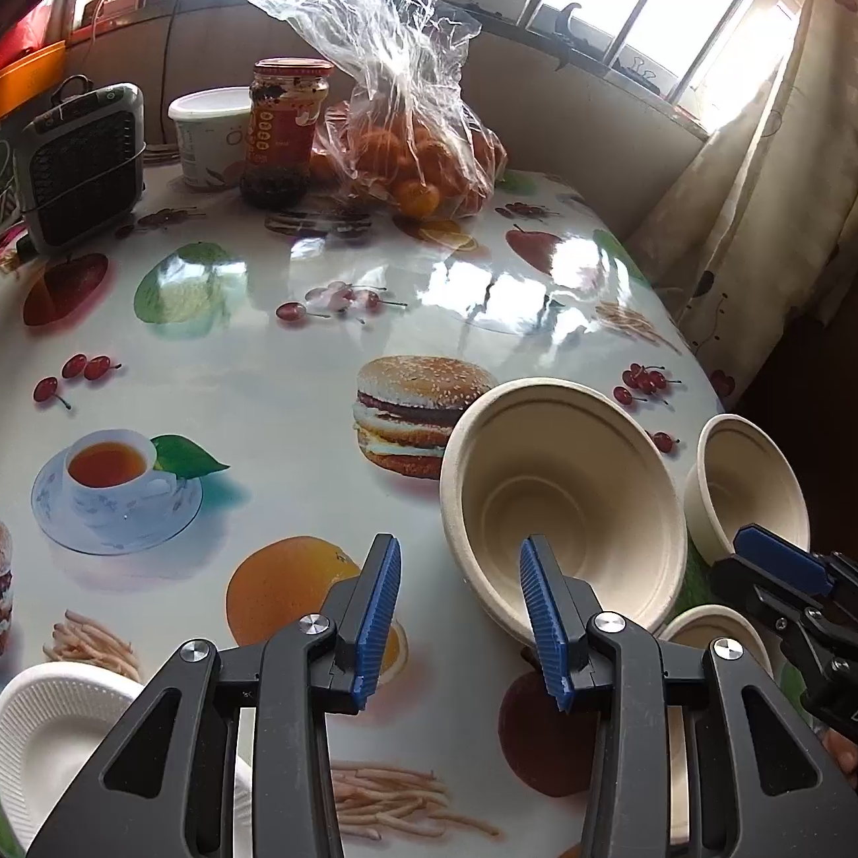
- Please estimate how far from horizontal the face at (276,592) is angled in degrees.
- 0°
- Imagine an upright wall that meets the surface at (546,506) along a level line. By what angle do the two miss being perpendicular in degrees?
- 9°
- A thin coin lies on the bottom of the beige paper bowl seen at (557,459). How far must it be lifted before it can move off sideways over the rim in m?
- 0.047 m
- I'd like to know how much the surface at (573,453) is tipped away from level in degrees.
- 59°
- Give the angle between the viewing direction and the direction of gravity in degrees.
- 35°
